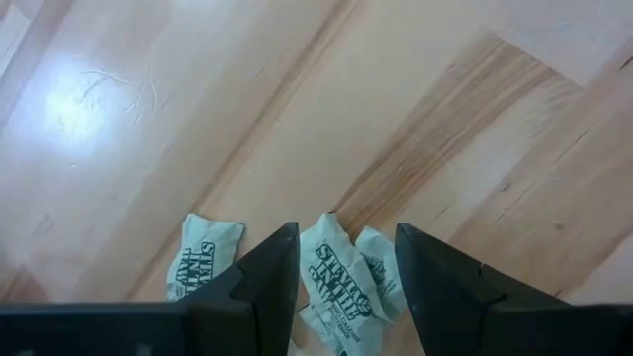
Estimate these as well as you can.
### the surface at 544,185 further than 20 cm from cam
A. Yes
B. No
B

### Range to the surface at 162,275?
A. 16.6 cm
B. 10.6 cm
A

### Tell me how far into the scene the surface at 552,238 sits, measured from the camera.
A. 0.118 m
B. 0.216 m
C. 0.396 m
A

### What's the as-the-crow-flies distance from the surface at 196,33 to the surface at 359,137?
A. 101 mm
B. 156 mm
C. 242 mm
A

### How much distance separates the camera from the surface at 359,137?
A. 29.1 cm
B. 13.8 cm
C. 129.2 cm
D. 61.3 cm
B

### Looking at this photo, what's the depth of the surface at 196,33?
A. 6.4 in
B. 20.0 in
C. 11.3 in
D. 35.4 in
A

